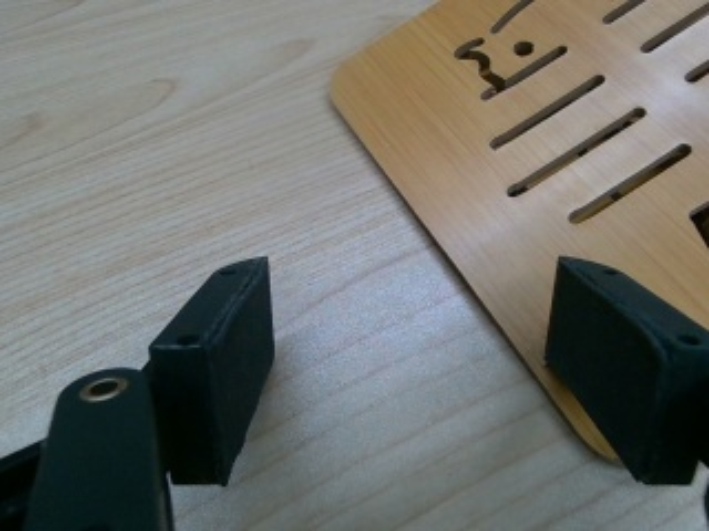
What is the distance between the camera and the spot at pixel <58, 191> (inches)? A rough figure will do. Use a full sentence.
The distance between the lens and the spot at pixel <58, 191> is 5 in.
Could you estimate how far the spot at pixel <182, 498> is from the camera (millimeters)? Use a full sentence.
The spot at pixel <182, 498> has a depth from the camera of 95 mm.
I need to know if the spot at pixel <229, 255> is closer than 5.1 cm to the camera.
No.
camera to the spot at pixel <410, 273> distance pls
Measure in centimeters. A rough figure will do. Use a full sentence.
Looking through the camera, the spot at pixel <410, 273> is about 12 cm away.
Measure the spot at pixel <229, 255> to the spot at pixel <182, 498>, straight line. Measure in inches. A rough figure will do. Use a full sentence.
A string stretched from the spot at pixel <229, 255> to the spot at pixel <182, 498> would measure 2 in.
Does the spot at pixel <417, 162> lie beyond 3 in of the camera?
Yes.
